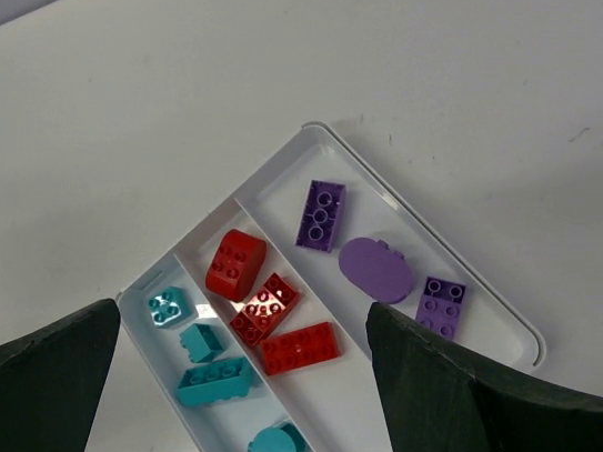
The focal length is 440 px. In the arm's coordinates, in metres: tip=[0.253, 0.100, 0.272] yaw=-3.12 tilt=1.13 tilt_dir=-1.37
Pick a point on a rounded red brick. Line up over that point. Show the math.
Rounded red brick: pixel (234, 263)
Spot straight below the gripper: (358, 339)
Offset right in the image: about -0.098 m
Offset up in the image: about 0.066 m
Image right, in the arm's axes = (cos(yaw), sin(yaw)) = (cos(-3.12), sin(-3.12)) = (-1.000, -0.022)
Image up, in the arm's axes = (-sin(yaw), cos(yaw)) = (0.022, -1.000)
Move = offset right * image right + offset up * image up = -0.098 * (-1.000, -0.022) + 0.066 * (0.022, -1.000) = (0.099, -0.064) m
New position = tip + move = (0.253, 0.100) + (0.099, -0.064) = (0.352, 0.036) m
Length of the move = sqrt(0.099^2 + (-0.064)^2) = 0.118 m
Lined up to begin with (within 0.02 m)? 0.118 >= 0.02, so no
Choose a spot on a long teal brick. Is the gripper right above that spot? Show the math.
Long teal brick: pixel (215, 382)
Spot straight below the gripper: (358, 339)
Offset right in the image: about -0.117 m
Offset up in the image: about -0.036 m
Image right, in the arm's axes = (cos(yaw), sin(yaw)) = (cos(-3.12), sin(-3.12)) = (-1.000, -0.022)
Image up, in the arm's axes = (-sin(yaw), cos(yaw)) = (0.022, -1.000)
Move = offset right * image right + offset up * image up = -0.117 * (-1.000, -0.022) + (-0.036) * (0.022, -1.000) = (0.116, 0.039) m
New position = tip + move = (0.253, 0.100) + (0.116, 0.039) = (0.369, 0.139) m
Length of the move = sqrt(0.116^2 + 0.039^2) = 0.122 m
Lined up (within 0.02 m)? 0.122 >= 0.02, so no
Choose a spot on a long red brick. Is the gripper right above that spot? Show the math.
Long red brick: pixel (300, 347)
Spot straight below the gripper: (358, 339)
Offset right in the image: about -0.045 m
Offset up in the image: about -0.007 m
Image right, in the arm's axes = (cos(yaw), sin(yaw)) = (cos(-3.12), sin(-3.12)) = (-1.000, -0.022)
Image up, in the arm's axes = (-sin(yaw), cos(yaw)) = (0.022, -1.000)
Move = offset right * image right + offset up * image up = -0.045 * (-1.000, -0.022) + (-0.007) * (0.022, -1.000) = (0.045, 0.008) m
New position = tip + move = (0.253, 0.100) + (0.045, 0.008) = (0.298, 0.108) m
Length of the move = sqrt(0.045^2 + 0.008^2) = 0.046 m
Lined up (within 0.02 m)? 0.046 >= 0.02, so no
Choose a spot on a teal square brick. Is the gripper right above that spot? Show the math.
Teal square brick: pixel (164, 308)
Spot straight below the gripper: (358, 339)
Offset right in the image: about -0.179 m
Offset up in the image: about 0.031 m
Image right, in the arm's axes = (cos(yaw), sin(yaw)) = (cos(-3.12), sin(-3.12)) = (-1.000, -0.022)
Image up, in the arm's axes = (-sin(yaw), cos(yaw)) = (0.022, -1.000)
Move = offset right * image right + offset up * image up = -0.179 * (-1.000, -0.022) + 0.031 * (0.022, -1.000) = (0.180, -0.027) m
New position = tip + move = (0.253, 0.100) + (0.180, -0.027) = (0.433, 0.073) m
Length of the move = sqrt(0.180^2 + (-0.027)^2) = 0.182 m
Lined up (within 0.02 m)? 0.182 >= 0.02, so no
